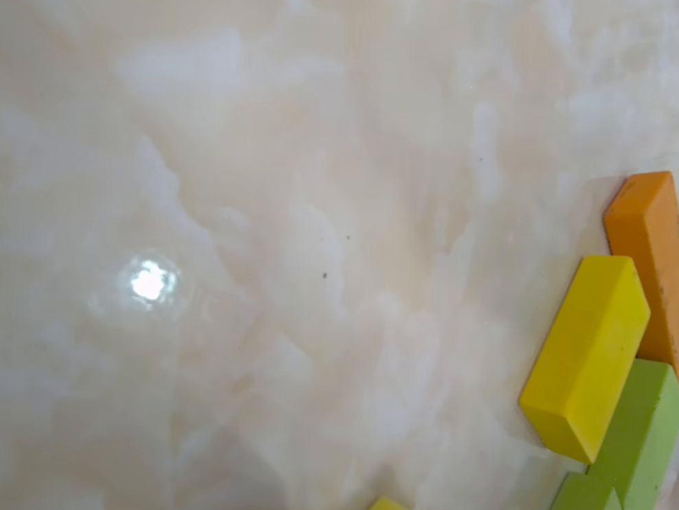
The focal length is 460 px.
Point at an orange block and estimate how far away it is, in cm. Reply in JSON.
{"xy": [642, 220], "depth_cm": 16.1}
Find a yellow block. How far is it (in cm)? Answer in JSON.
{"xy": [582, 366], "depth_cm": 13.9}
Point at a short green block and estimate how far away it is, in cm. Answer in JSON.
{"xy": [637, 449], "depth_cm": 17.2}
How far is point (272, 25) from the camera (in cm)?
8.8
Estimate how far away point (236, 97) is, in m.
0.085
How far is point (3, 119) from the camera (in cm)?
6.5
